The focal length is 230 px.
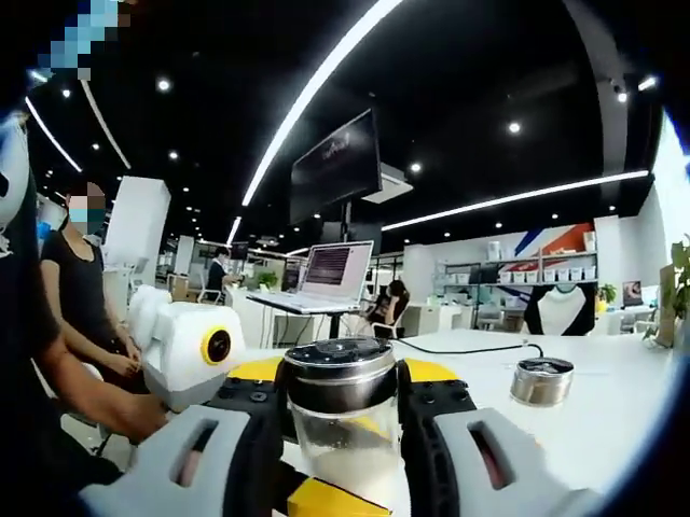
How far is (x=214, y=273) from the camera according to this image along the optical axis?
3116mm

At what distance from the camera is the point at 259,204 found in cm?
511.6

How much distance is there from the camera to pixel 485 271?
3.295 meters

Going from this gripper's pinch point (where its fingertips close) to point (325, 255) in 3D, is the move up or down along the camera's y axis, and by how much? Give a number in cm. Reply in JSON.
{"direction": "up", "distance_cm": 6.6}

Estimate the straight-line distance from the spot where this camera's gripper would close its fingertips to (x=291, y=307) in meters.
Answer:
0.527

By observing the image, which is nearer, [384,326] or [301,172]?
[301,172]

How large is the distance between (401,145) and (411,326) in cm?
287.4

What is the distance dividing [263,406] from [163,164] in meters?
5.182

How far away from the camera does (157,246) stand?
3834mm

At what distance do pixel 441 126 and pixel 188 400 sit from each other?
3.172m

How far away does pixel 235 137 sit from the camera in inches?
111.18

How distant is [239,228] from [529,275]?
7.149 metres

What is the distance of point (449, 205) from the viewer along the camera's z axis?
4252 mm

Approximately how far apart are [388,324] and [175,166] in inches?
186.97

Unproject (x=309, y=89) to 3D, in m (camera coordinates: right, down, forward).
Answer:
(-0.286, -1.449, 1.554)

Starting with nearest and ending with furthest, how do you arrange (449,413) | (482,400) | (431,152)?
(449,413)
(482,400)
(431,152)

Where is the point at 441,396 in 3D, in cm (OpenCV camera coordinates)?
(3.5, 5.0, 6.5)

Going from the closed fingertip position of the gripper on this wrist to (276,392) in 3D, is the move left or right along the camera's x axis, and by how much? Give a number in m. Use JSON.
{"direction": "left", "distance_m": 0.037}

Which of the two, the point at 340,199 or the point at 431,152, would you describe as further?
the point at 431,152

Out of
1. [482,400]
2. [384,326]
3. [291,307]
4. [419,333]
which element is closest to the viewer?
[482,400]

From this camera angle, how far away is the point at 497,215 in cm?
423.5

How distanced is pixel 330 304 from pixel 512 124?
2425mm

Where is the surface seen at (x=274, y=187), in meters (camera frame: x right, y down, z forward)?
(-1.424, -1.456, 4.415)

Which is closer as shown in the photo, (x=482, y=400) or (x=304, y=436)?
(x=304, y=436)

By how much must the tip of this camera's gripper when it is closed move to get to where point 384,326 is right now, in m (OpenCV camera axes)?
(0.429, 0.682, 2.213)

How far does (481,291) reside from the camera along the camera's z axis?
3.266m

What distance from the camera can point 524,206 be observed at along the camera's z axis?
359.1 cm
